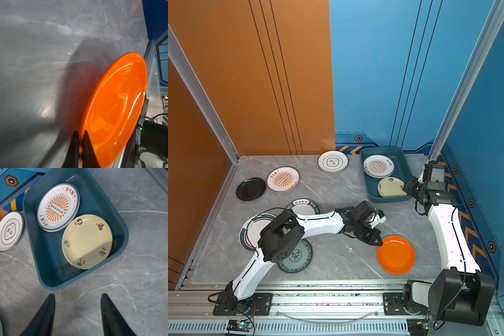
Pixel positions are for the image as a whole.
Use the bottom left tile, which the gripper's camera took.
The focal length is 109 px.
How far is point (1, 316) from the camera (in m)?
0.395
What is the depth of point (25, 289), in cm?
38.4
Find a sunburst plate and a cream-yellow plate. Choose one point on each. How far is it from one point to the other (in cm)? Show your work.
Sunburst plate: pixel (58, 207), depth ≈ 40.1 cm
Cream-yellow plate: pixel (87, 242), depth ≈ 32.9 cm
Offset across the image ≈ 15.4 cm
Depth offset = 40.1 - 32.9 = 7.2 cm
Distance = √(offset across the image² + depth offset²) = √(15.4² + 7.2²) = 17.0 cm
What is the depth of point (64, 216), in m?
0.376
